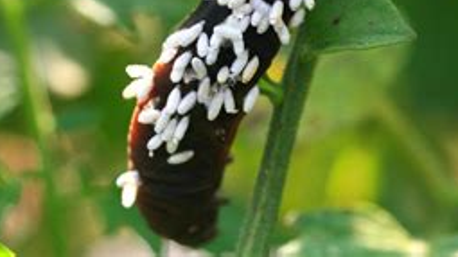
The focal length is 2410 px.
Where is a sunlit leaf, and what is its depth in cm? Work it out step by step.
Location: (354, 20)
Endpoints: (308, 20), (412, 29)
Span in the image = sqrt((412 - 308)**2 + (29 - 20)**2) = 104 px
Physical span ~ 1.3 cm
Depth = focal length * physical span / span in the image = 2410 * 1.3 / 104 = 30.1 cm
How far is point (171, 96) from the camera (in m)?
0.294
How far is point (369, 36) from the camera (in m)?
0.290
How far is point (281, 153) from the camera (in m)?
0.301
